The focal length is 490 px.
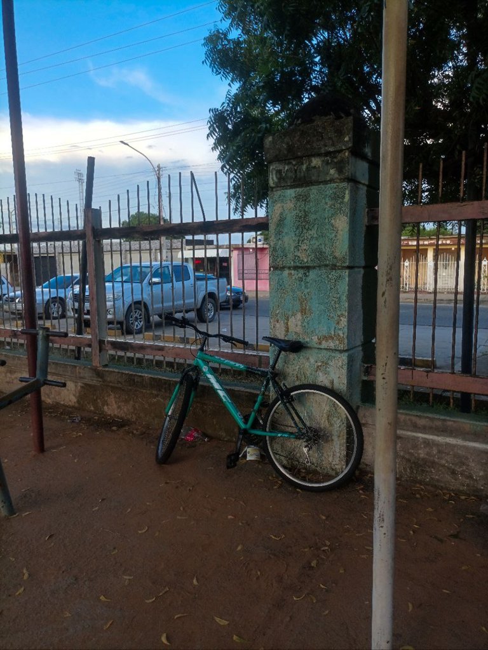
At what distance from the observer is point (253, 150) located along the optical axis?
5.73m

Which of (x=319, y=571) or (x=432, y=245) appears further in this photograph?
(x=432, y=245)

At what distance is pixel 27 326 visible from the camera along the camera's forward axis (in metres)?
4.52

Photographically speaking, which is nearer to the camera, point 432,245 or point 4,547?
point 4,547

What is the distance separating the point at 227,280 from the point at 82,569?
3559mm

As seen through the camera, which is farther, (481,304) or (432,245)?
(432,245)

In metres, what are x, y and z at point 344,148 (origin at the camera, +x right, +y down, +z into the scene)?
(0.72, -1.27, 3.54)

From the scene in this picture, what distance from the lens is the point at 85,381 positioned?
5.62m

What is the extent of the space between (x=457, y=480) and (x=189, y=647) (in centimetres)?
220

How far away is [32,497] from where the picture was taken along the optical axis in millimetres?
3707

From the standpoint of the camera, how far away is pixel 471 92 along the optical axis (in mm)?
4250

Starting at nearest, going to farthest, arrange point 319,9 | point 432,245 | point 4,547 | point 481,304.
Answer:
1. point 4,547
2. point 319,9
3. point 481,304
4. point 432,245

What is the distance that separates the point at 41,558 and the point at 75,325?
3387mm

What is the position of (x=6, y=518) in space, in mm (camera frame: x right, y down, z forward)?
(-1643, 1344, 3408)

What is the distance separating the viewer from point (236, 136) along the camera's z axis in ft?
19.6

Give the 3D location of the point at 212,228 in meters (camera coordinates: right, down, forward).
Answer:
(-0.28, -0.87, 4.44)

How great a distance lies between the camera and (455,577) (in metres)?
2.68

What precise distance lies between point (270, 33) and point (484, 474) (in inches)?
188

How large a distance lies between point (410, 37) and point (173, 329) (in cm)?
388

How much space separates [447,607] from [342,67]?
4.84m

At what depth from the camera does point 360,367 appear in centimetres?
391

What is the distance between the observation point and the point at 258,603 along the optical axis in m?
2.51

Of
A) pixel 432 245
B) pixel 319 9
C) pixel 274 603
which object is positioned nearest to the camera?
pixel 274 603
